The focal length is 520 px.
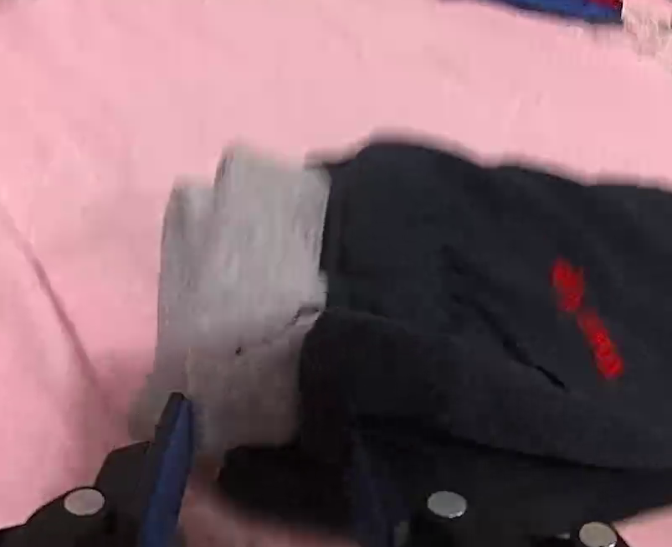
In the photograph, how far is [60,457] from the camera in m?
0.134

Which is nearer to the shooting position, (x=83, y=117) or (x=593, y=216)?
(x=593, y=216)

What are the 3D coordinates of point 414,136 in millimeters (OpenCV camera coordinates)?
(43, -73, 267)

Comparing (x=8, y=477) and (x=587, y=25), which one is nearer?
(x=8, y=477)

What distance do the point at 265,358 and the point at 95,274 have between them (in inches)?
3.57

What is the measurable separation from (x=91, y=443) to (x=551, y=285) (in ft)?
0.532

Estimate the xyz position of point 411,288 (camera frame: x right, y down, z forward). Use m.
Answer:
(0.023, 0.004, 0.155)

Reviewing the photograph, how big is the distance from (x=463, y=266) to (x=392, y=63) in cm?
19.7

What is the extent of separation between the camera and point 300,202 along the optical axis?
16.7 centimetres

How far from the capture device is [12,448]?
5.20 inches

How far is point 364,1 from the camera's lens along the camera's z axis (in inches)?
14.39

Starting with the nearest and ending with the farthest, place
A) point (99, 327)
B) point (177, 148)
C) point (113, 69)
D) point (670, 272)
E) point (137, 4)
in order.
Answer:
1. point (99, 327)
2. point (670, 272)
3. point (177, 148)
4. point (113, 69)
5. point (137, 4)

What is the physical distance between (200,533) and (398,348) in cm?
7.2

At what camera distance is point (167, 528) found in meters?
0.079

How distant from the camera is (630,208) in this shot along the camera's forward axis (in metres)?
0.208

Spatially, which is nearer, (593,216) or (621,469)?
(621,469)

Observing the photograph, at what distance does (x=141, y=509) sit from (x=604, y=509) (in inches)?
5.57

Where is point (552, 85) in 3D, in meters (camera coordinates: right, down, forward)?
(0.164, -0.136, 0.341)

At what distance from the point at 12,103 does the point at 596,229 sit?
0.296 meters

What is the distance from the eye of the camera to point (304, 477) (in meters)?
0.129

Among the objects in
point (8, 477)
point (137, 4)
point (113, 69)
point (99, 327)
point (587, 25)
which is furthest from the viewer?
point (587, 25)

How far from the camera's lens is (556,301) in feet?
0.553

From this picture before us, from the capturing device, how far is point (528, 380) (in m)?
0.134
